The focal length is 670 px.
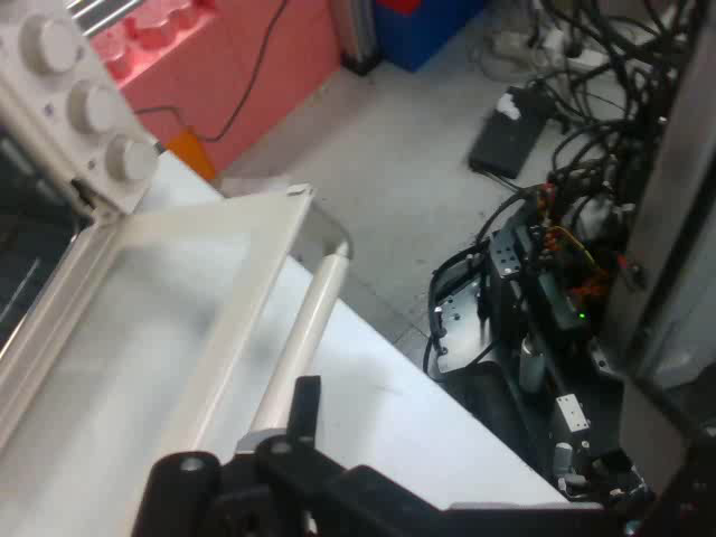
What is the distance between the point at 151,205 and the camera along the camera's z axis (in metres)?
0.605
